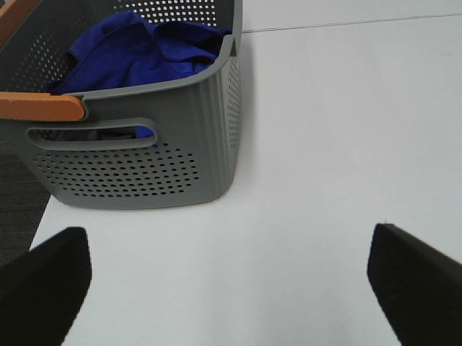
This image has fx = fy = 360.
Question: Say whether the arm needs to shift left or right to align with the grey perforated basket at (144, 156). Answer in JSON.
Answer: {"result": "left"}

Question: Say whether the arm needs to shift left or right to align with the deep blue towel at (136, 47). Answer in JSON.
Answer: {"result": "left"}

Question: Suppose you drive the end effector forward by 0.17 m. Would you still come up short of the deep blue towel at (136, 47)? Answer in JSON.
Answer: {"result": true}

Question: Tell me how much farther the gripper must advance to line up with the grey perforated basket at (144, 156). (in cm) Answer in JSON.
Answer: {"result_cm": 23.3}

